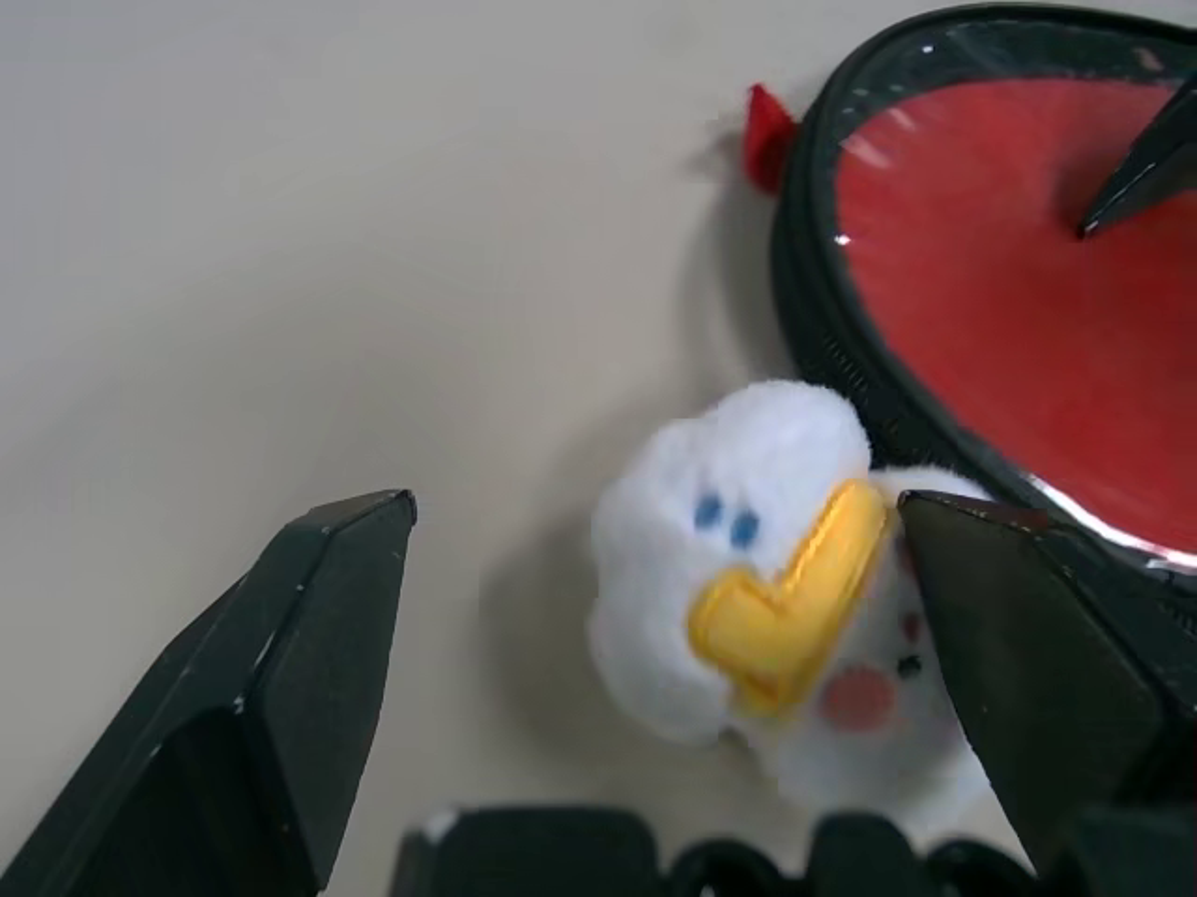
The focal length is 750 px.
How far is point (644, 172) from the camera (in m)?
0.180
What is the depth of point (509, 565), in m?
0.124
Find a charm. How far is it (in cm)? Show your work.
Pixel: (767, 563)
Endpoints: (788, 380), (788, 797)
Size in pixels = 797 - 380 = 417 px
Physical size ≈ 6.0 cm
Distance from the camera = focal length × physical size / size in pixels = 750 × 6.0 / 417 = 10.8 cm
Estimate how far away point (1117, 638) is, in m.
0.064
